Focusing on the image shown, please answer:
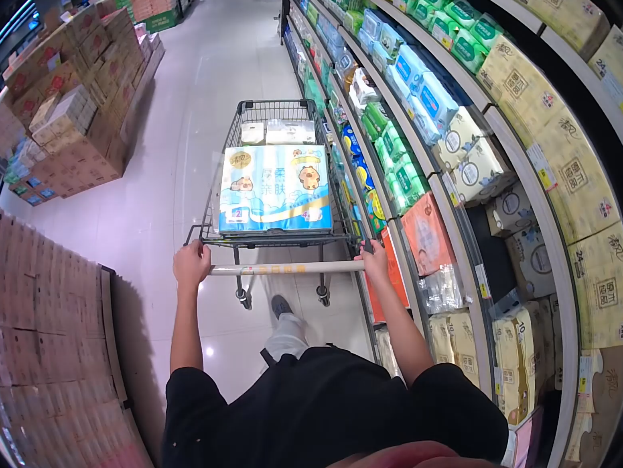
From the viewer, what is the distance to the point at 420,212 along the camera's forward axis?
2.701ft

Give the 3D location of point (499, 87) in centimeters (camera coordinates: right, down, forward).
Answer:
(40.6, -31.4, 34.5)

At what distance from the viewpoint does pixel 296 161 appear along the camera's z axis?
809 mm

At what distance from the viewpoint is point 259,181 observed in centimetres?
77.6

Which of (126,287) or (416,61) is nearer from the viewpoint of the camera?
(416,61)

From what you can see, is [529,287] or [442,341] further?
[442,341]

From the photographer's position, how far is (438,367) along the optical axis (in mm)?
379

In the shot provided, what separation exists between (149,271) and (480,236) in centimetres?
175.1

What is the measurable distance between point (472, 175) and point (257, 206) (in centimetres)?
62.6

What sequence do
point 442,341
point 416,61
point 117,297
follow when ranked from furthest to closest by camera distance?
point 117,297
point 442,341
point 416,61

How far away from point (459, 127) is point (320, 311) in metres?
1.240

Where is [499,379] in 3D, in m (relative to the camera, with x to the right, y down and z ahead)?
(0.511, 0.394, 0.435)

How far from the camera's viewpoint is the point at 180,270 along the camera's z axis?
1.708 feet

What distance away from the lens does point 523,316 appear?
438 mm

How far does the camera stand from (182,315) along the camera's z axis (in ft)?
1.544

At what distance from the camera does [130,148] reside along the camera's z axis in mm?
1543

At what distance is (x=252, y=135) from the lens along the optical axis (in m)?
1.010

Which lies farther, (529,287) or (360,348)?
(360,348)

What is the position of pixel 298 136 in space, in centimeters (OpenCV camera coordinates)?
(-5.4, -40.7, 97.8)

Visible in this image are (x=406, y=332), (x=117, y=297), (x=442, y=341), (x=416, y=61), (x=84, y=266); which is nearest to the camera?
(x=406, y=332)

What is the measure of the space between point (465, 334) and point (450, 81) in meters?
0.764

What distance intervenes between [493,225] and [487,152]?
0.248 m

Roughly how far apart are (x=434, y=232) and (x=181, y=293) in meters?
0.768
